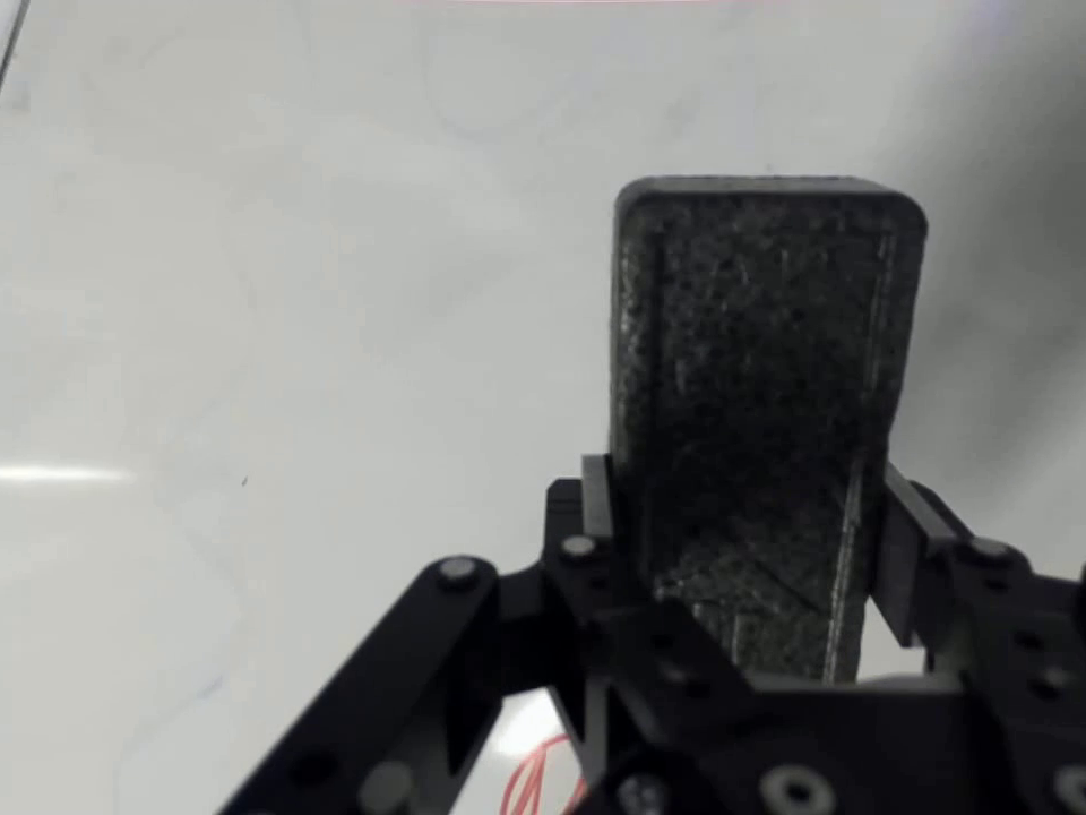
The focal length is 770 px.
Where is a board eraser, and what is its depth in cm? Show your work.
Location: (765, 264)
Edges: (611, 396), (887, 438)
Size in pixels = sqrt((887 - 611)^2 + (438 - 396)^2) = 279 px
Actual size ≈ 5.1 cm
Depth = focal length * actual size / size in pixels = 770 * 5.1 / 279 = 14.1 cm
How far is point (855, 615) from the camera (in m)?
0.154
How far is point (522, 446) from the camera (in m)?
0.282
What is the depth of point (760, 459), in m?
0.144
